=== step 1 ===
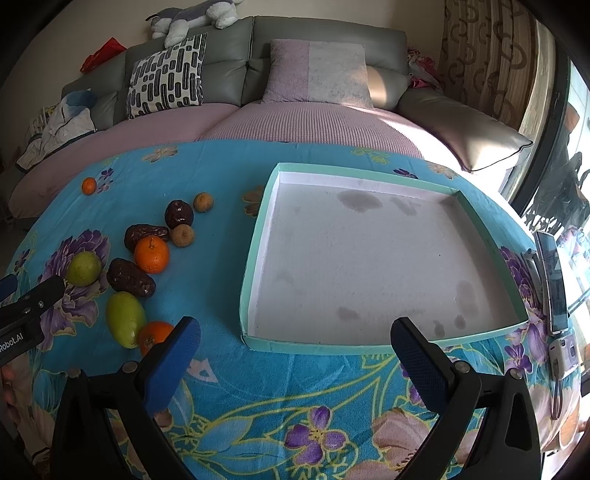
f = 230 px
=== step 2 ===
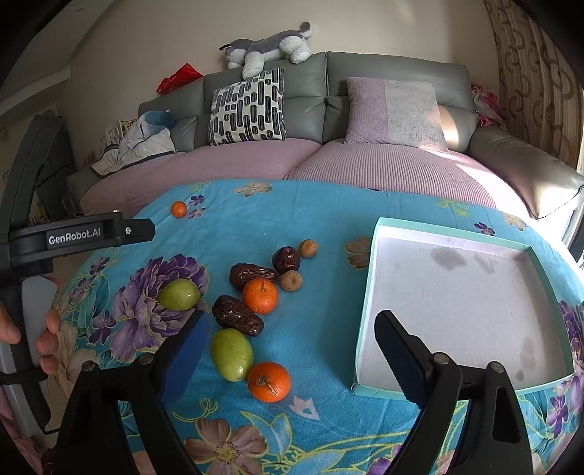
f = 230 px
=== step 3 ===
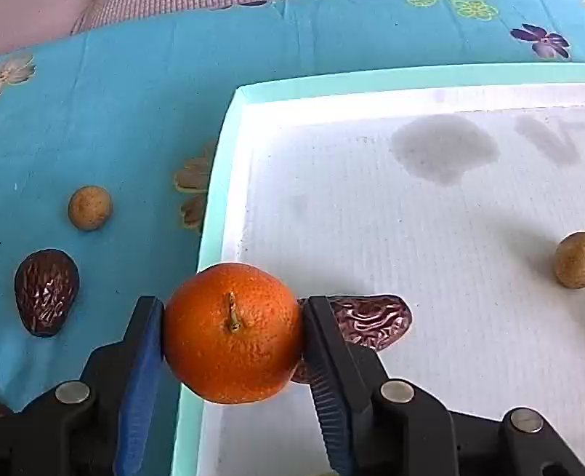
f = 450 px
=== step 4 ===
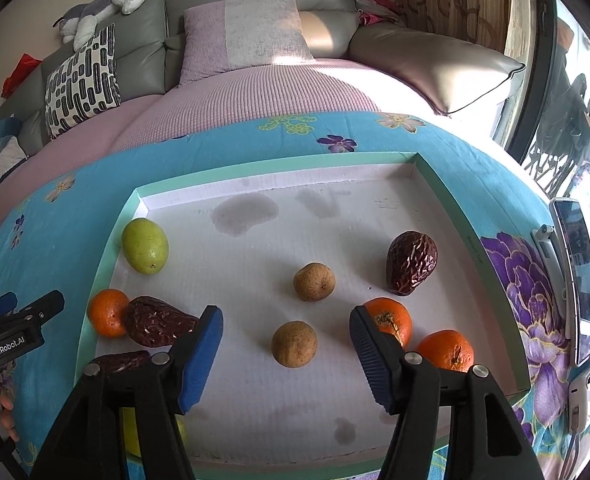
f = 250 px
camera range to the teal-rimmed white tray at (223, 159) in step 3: 21.3 cm
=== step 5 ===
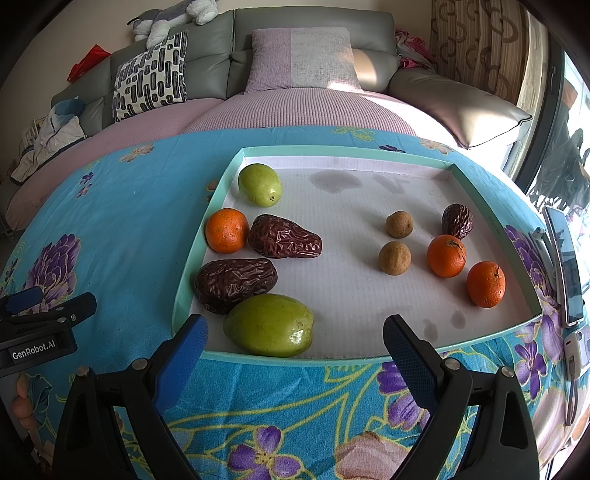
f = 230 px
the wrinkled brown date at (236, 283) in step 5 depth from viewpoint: 13.8 cm
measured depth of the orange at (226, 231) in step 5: 16.5 cm
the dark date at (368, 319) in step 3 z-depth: 16.3 cm
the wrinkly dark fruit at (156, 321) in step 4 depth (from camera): 12.8 cm
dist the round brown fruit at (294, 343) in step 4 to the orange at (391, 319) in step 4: 5.4 cm
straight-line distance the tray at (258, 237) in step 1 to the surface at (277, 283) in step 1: 4.6 cm
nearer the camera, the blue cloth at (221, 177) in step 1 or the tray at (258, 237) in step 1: the tray
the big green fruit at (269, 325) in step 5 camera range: 11.2 cm
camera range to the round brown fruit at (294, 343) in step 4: 12.2 cm
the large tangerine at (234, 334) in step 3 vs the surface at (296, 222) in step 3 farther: the surface at (296, 222) in step 3
